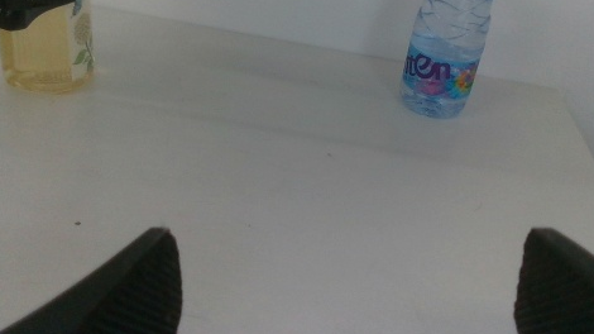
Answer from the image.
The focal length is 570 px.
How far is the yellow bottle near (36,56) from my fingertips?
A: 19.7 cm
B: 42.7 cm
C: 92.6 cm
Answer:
B: 42.7 cm
